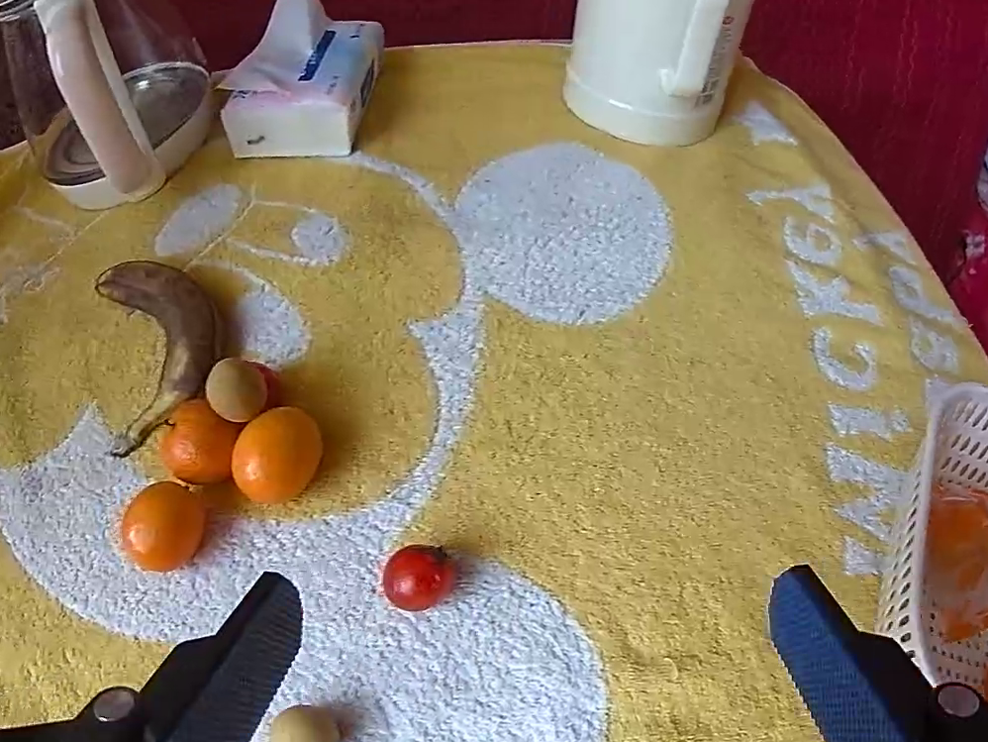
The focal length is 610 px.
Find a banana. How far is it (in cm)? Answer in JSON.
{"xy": [170, 336], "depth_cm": 27.7}
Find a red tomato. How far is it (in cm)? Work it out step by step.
Location: (420, 576)
Edges: (380, 579), (457, 579)
Size in the image = 457 - 380 = 77 px
Physical size ≈ 3.1 cm
Depth = focal length · physical size / size in the image = 610 · 3.1 / 77 = 24.6 cm
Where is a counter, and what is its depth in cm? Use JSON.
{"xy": [641, 366], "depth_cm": 31.4}
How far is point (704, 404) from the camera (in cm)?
30.6
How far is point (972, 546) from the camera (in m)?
0.228
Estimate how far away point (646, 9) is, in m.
0.327
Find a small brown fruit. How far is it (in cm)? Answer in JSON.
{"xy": [306, 734], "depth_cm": 19.6}
